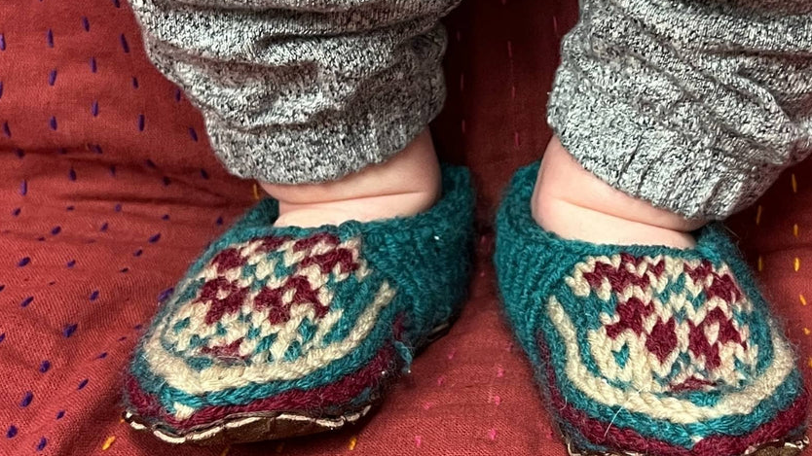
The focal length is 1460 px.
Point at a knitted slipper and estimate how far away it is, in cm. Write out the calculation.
Position in the image: (298, 321)
Endpoints: (128, 412), (471, 232)
Apparent span = √((471 − 128)² + (412 − 232)²) = 387 px
Actual span ≈ 9.9 cm
Depth = focal length × actual span ÷ apparent span = 1460 × 9.9 ÷ 387 = 37.3 cm
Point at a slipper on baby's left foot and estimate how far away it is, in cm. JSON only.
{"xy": [652, 351], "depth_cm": 35.9}
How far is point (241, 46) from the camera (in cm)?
35.6
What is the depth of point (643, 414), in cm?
34.7
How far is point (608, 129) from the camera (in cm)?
37.9
